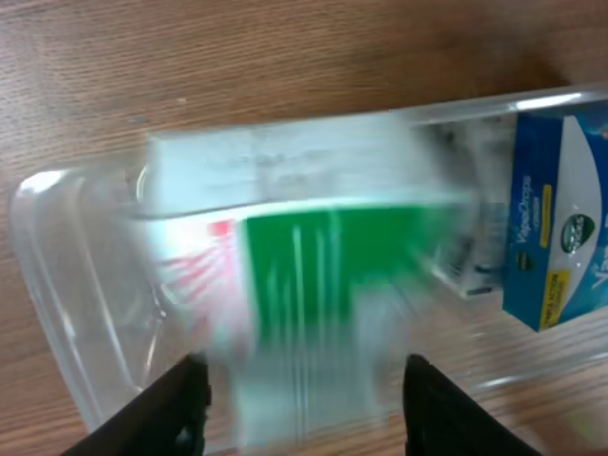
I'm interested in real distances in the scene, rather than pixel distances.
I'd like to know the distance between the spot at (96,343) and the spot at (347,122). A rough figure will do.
207 mm
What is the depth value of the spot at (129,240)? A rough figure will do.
242 mm
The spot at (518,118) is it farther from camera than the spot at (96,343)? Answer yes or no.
no
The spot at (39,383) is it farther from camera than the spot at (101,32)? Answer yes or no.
yes
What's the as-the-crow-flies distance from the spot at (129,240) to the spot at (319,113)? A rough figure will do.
133 mm
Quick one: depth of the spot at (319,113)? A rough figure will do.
236 mm
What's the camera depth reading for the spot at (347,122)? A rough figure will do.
234 mm
